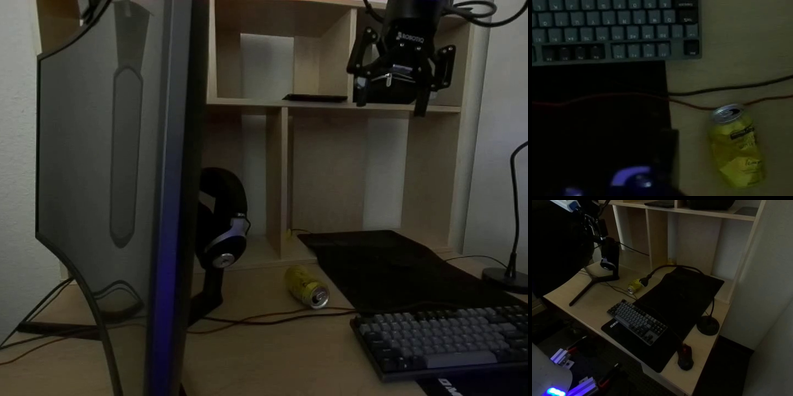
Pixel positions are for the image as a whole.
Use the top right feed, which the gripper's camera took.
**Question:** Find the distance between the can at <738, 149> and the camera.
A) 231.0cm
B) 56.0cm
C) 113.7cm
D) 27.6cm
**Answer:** B

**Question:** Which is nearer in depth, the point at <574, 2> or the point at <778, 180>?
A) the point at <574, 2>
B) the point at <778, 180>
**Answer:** A

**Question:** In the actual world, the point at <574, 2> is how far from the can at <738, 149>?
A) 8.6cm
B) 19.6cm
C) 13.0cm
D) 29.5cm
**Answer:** D

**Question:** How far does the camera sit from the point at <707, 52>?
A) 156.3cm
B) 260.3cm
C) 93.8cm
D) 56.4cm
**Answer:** D

